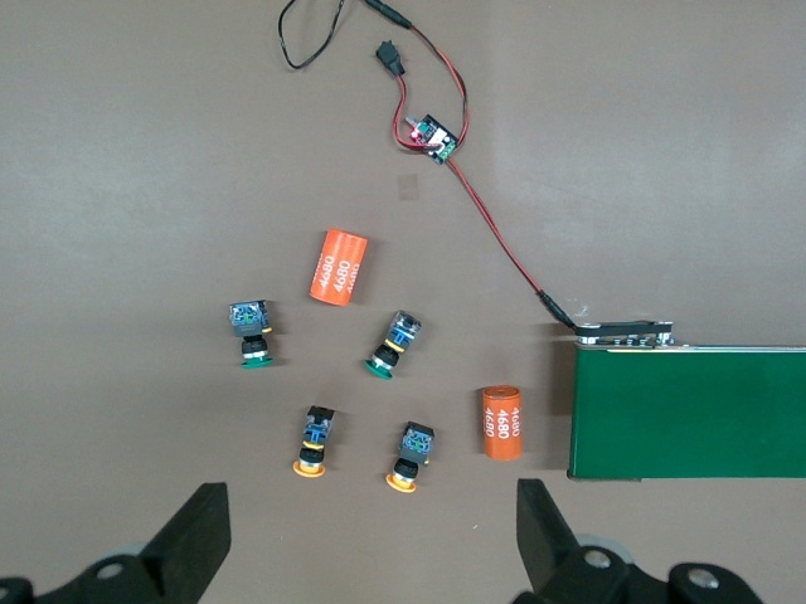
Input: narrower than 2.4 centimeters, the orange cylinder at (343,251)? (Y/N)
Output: N
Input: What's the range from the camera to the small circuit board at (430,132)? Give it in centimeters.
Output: I'd estimate 55.8 centimeters.
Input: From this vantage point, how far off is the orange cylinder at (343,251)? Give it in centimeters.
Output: Maybe 54.4 centimeters.
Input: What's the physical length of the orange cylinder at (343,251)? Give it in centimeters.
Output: Roughly 8.2 centimeters.
